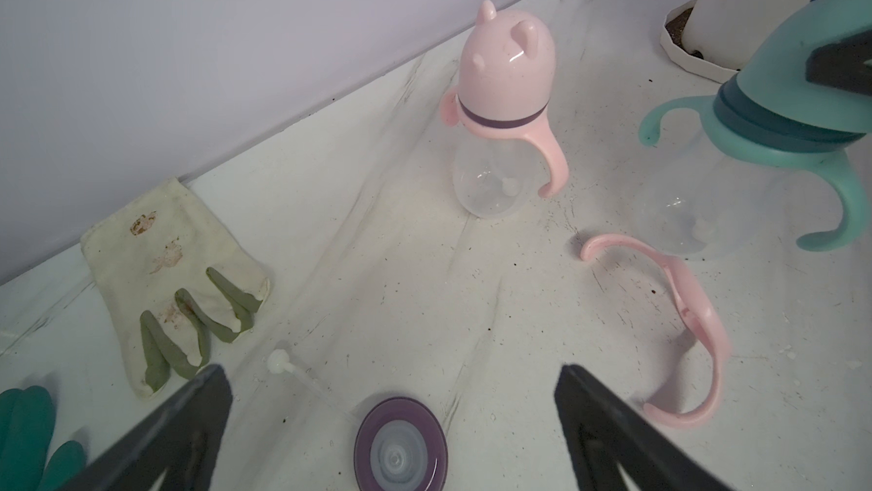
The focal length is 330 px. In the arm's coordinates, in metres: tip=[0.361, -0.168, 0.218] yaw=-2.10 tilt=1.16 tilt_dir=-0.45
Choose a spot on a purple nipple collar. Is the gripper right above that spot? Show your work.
Purple nipple collar: pixel (400, 446)
Going straight down, the gripper lands at: (441, 442)
Gap right in the image ≈ -0.028 m
Gap up in the image ≈ -0.002 m
Image right, in the arm's axes = (cos(yaw), sin(yaw)) = (cos(-2.10), sin(-2.10)) = (-0.505, -0.863)
Image up, in the arm's axes = (-sin(yaw), cos(yaw)) = (0.863, -0.505)
Move = gap right × image right + gap up × image up = -0.028 × (-0.505, -0.863) + (-0.002) × (0.863, -0.505) = (0.012, 0.025) m
Target = tip + move = (0.361, -0.168) + (0.012, 0.025) = (0.373, -0.143) m
Length of the move = √(0.012² + 0.025²) = 0.028 m
Lined up (within 0.02 m)? 0.028 ≥ 0.02, so no
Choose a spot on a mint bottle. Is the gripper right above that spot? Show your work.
Mint bottle: pixel (774, 121)
Going straight down, the gripper lands at: (441, 442)
Gap right in the image ≈ 0.207 m
Gap up in the image ≈ 0.128 m
Image right, in the arm's axes = (cos(yaw), sin(yaw)) = (cos(-2.10), sin(-2.10)) = (-0.505, -0.863)
Image up, in the arm's axes = (-sin(yaw), cos(yaw)) = (0.863, -0.505)
Move = gap right × image right + gap up × image up = 0.207 × (-0.505, -0.863) + 0.128 × (0.863, -0.505) = (0.006, -0.243) m
Target = tip + move = (0.361, -0.168) + (0.006, -0.243) = (0.367, -0.411) m
Length of the move = √(0.006² + (-0.243)²) = 0.243 m
Lined up (within 0.02 m)? 0.243 ≥ 0.02, so no
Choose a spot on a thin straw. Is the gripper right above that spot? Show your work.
Thin straw: pixel (286, 365)
Going straight down, the gripper lands at: (441, 442)
Gap right in the image ≈ -0.129 m
Gap up in the image ≈ 0.053 m
Image right, in the arm's axes = (cos(yaw), sin(yaw)) = (cos(-2.10), sin(-2.10)) = (-0.505, -0.863)
Image up, in the arm's axes = (-sin(yaw), cos(yaw)) = (0.863, -0.505)
Move = gap right × image right + gap up × image up = -0.129 × (-0.505, -0.863) + 0.053 × (0.863, -0.505) = (0.111, 0.085) m
Target = tip + move = (0.361, -0.168) + (0.111, 0.085) = (0.472, -0.083) m
Length of the move = √(0.111² + 0.085²) = 0.140 m
Lined up (within 0.02 m)? 0.140 ≥ 0.02, so no
